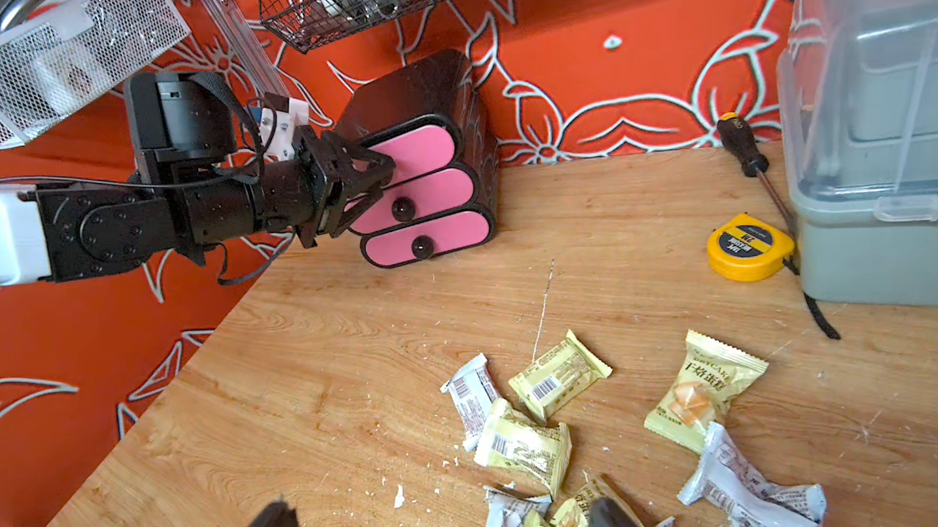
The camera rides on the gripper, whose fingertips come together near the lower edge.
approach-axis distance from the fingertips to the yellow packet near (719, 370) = 19.7 cm
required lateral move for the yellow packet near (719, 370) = Right
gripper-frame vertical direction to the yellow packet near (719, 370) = Down
